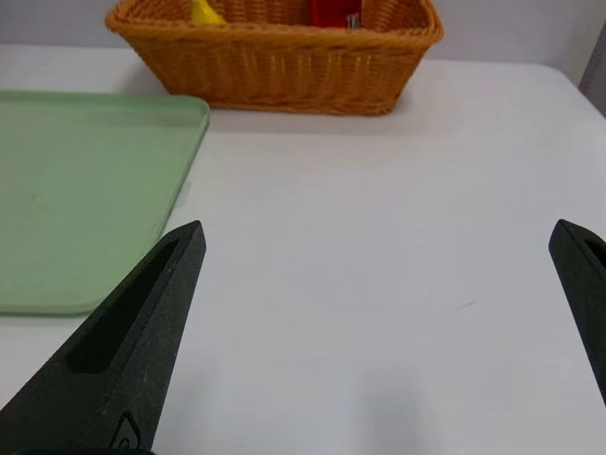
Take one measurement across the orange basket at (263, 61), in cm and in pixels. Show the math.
Real span ≈ 24.7 cm
Edge pixels: (141, 57), (421, 57)
Span in the image = 421 − 141 = 280 px
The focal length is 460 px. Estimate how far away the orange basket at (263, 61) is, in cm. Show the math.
Depth = focal length × real span ÷ span in the image = 460 × 24.7 ÷ 280 = 40.6 cm
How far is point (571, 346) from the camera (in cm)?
25.5
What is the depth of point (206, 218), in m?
0.325
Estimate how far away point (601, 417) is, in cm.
22.4
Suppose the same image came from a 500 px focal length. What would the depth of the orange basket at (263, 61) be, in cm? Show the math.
Depth = focal length × real span ÷ span in the image = 500 × 24.7 ÷ 280 = 44.1 cm
